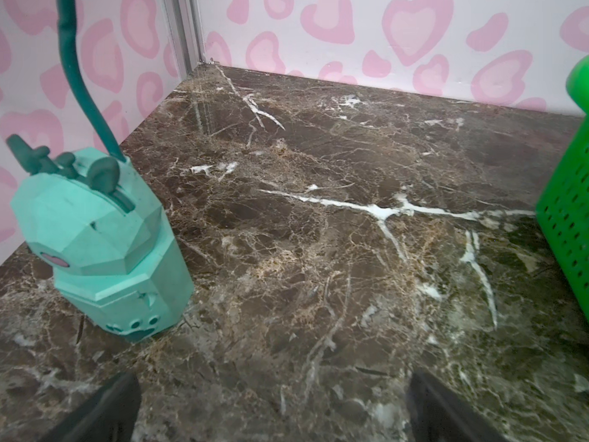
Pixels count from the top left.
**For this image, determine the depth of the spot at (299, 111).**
Around 34 cm

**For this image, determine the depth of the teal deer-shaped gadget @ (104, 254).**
Around 11 cm

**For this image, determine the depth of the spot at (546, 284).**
Around 21 cm

